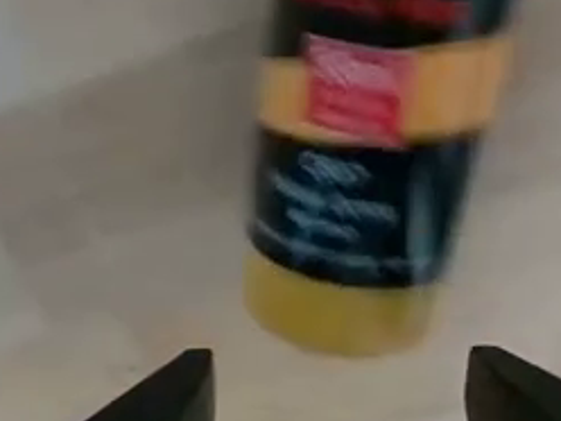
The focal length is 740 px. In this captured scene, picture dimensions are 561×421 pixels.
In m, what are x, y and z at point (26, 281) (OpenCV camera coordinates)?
(-0.048, 0.013, 0.138)

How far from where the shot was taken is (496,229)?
139 mm

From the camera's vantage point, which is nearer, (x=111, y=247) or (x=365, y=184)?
(x=365, y=184)

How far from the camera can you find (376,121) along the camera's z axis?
9.6cm

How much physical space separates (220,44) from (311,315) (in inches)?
1.84

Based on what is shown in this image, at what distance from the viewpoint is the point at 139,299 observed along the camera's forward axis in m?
0.14

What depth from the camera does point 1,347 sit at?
14.4 cm

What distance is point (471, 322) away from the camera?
0.486 ft

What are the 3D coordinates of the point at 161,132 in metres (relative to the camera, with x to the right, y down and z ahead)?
(-0.020, -0.013, 0.128)

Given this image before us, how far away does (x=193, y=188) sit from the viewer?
0.434ft

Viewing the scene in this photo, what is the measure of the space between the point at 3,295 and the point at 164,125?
0.05m

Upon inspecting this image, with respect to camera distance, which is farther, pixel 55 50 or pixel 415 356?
pixel 415 356

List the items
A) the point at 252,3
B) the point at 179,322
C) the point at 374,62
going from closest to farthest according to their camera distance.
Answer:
1. the point at 374,62
2. the point at 252,3
3. the point at 179,322

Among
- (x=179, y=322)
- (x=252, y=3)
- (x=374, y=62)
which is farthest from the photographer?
(x=179, y=322)

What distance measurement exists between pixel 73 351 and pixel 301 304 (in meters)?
0.06

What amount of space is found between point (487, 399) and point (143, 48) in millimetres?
76

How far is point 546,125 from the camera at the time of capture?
131 millimetres

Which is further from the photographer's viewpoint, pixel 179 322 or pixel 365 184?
pixel 179 322

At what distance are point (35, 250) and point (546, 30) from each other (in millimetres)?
98

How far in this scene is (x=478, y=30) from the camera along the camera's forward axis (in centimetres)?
9.4

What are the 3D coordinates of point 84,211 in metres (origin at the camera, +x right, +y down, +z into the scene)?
(-0.035, 0.000, 0.133)

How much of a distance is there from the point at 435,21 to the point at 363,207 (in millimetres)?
26

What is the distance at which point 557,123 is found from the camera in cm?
13.1
